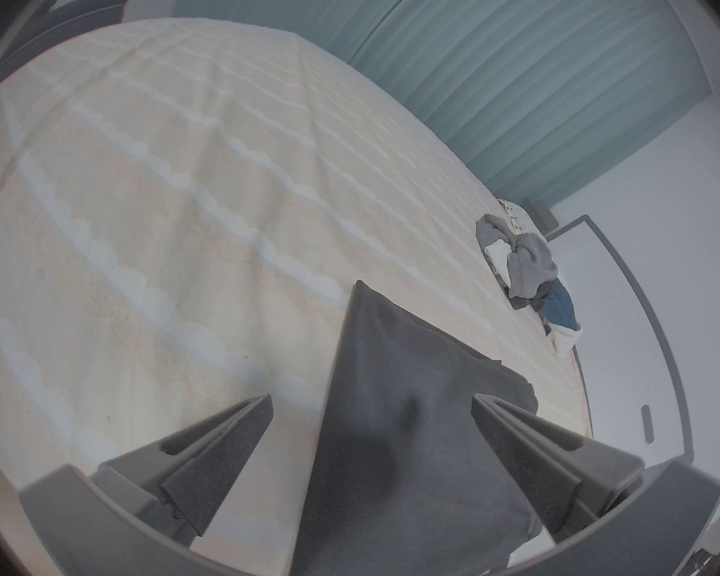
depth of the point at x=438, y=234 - 12.6 inches.
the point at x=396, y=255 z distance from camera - 9.0 inches.
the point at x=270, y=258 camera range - 5.7 inches.
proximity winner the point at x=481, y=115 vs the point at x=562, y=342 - The point at x=562, y=342.
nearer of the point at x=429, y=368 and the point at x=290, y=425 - The point at x=290, y=425.
